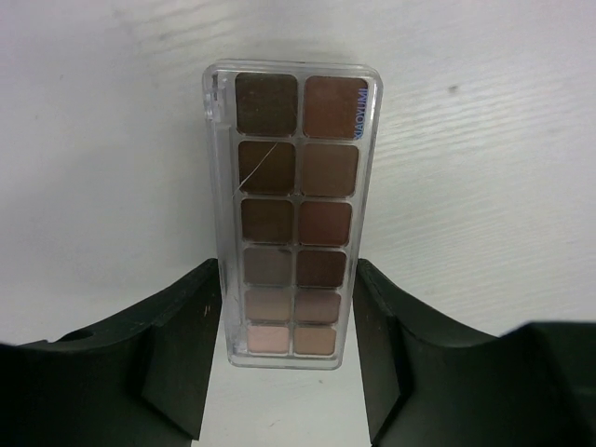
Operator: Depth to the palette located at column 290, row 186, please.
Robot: 121 mm.
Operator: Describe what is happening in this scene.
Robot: Two black gripper fingers are on either side of a clear makeup palette filled with mostly brown shades. Behind it is a pale, plain surface with a few faint marks.
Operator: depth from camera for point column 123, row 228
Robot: 151 mm.
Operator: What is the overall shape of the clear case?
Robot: It is a long rectangle with rounded corners.
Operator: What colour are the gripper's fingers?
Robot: The gripper's fingers are black.
